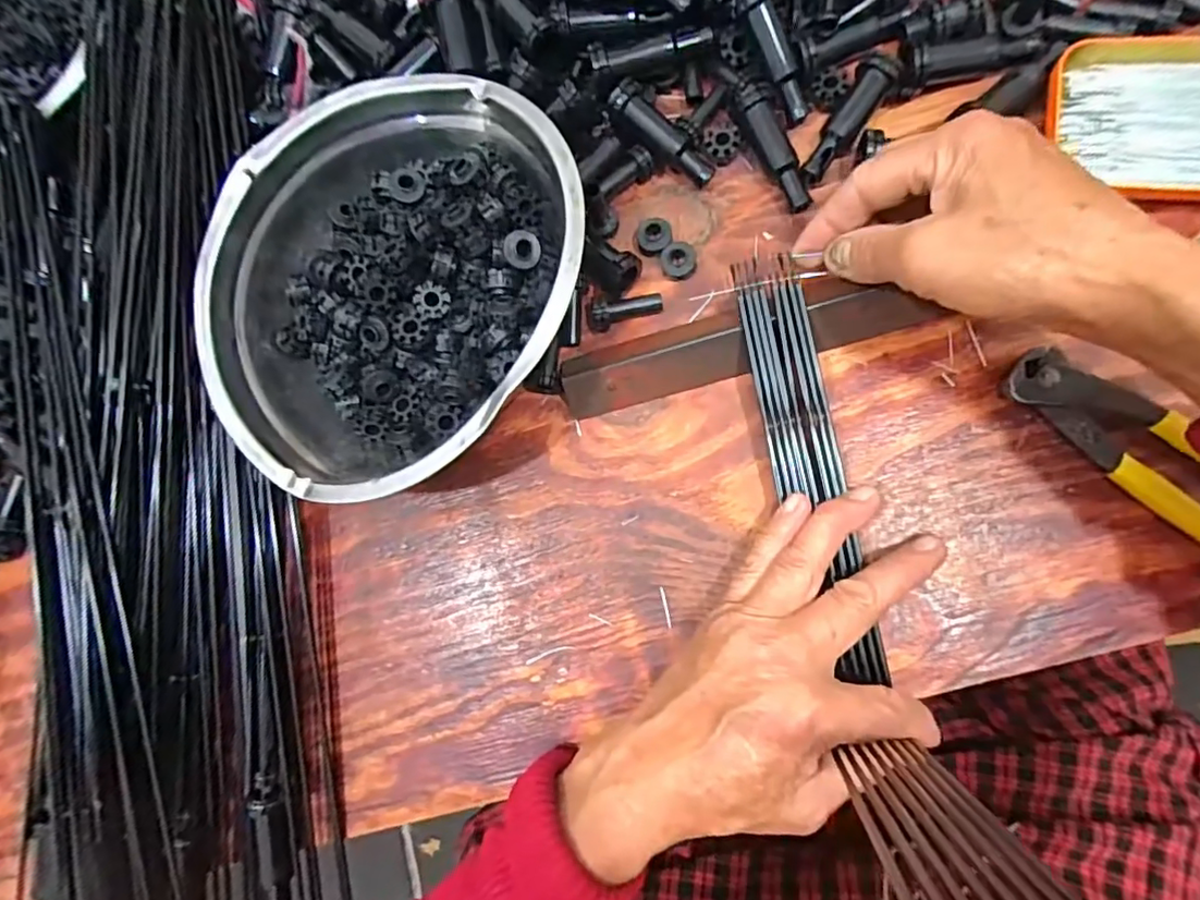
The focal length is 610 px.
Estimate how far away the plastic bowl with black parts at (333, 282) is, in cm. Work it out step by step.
Edges: (387, 77), (387, 497)
Physical size ≈ 21.0 cm
Size in pixels = 497 - 77 = 420 px
Distance from the camera = focal length * physical size / size in pixels = 610 * 21.0 / 420 = 30.5 cm
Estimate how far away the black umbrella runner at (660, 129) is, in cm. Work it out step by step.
Edges: (609, 94), (707, 183)
Physical size ≈ 7.0 cm
Size in pixels = sqrt((707 - 609)^2 + (183 - 94)^2) = 132 px
Distance from the camera = focal length * physical size / size in pixels = 610 * 7.0 / 132 = 32.3 cm
